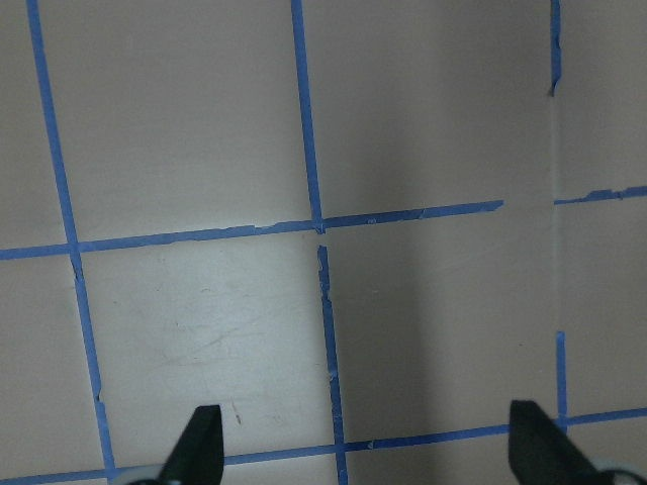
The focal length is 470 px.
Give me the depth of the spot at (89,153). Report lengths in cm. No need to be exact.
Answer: 45
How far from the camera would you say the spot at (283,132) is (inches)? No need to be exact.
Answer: 18
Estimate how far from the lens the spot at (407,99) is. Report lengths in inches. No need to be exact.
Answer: 18
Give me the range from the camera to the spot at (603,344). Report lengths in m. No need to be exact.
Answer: 0.49
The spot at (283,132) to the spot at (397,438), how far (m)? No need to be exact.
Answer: 0.34
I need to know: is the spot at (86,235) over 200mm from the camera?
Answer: Yes.
